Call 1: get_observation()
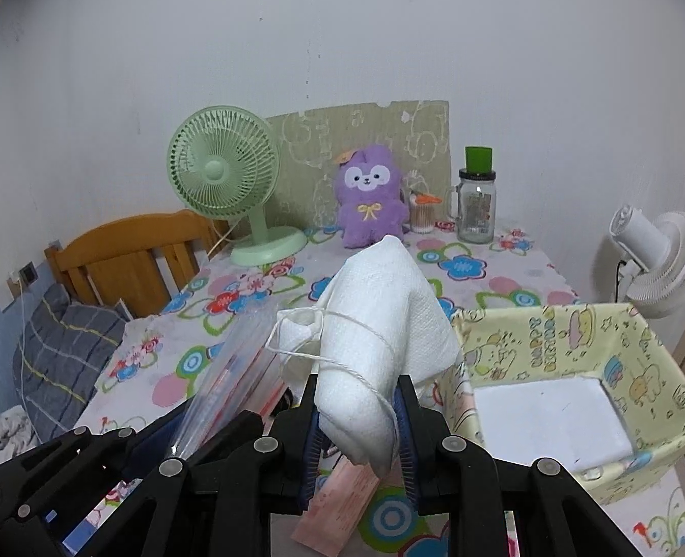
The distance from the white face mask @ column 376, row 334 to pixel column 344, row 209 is 53.1cm.
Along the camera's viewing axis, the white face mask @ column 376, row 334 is 10.2cm out.
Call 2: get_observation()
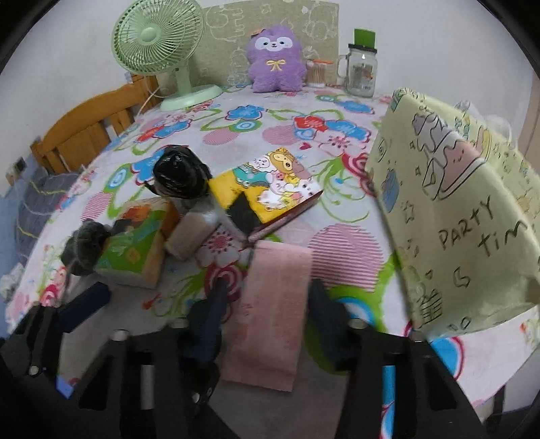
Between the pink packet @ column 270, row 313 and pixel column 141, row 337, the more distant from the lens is the pink packet @ column 270, row 313.
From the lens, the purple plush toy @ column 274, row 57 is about 35.3cm away.
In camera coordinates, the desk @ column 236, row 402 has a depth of 8.4cm.
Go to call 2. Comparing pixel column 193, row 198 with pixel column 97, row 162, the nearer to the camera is pixel column 193, row 198.
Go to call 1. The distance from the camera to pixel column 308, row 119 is 63.5cm.
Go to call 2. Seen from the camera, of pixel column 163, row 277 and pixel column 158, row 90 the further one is pixel column 158, row 90.
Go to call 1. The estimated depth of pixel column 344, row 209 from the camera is 61.0cm.
